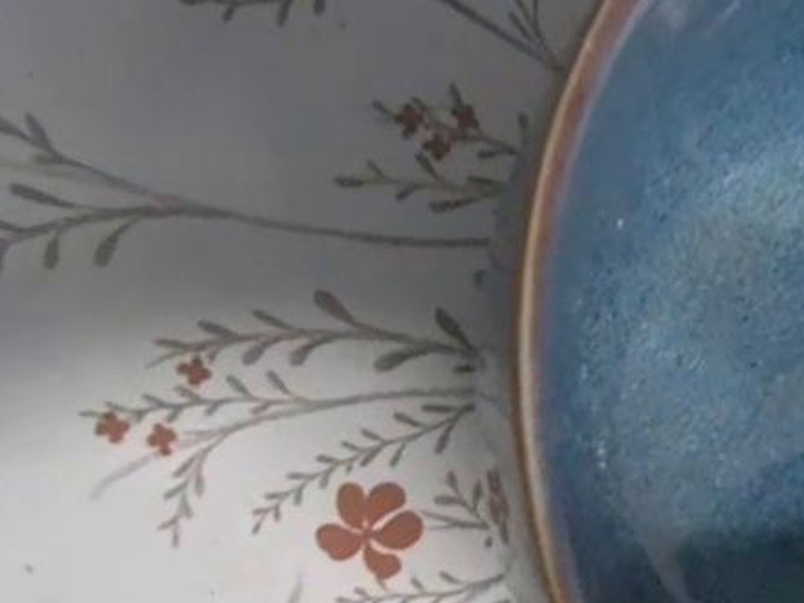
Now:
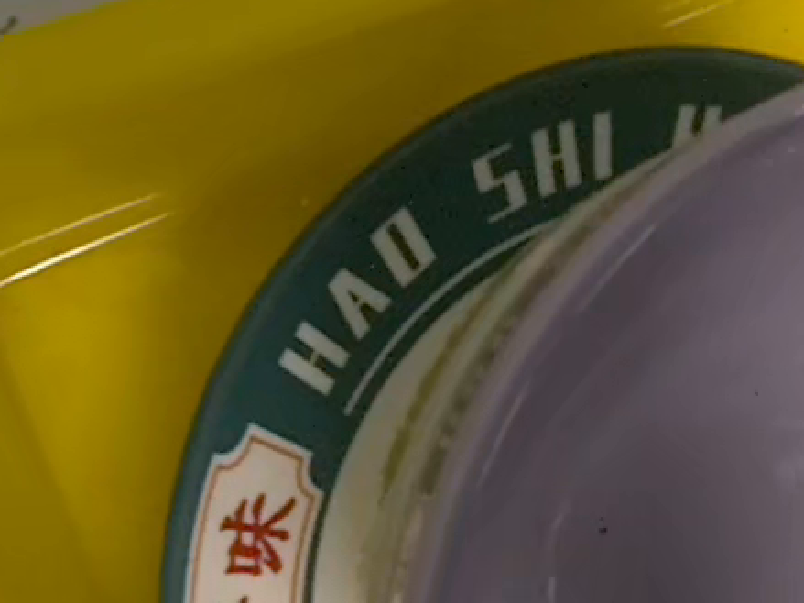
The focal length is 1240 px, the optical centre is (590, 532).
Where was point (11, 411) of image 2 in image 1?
out of view
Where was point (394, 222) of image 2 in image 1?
out of view
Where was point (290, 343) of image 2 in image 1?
out of view
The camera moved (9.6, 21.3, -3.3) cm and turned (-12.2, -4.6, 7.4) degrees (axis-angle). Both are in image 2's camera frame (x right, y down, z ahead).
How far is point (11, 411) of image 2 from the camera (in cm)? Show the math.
Match in image 1: out of view, so can't triangulate
Depth ≈ 23.5 cm
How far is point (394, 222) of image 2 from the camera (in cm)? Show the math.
Match in image 1: out of view, so can't triangulate
Depth ≈ 21.8 cm
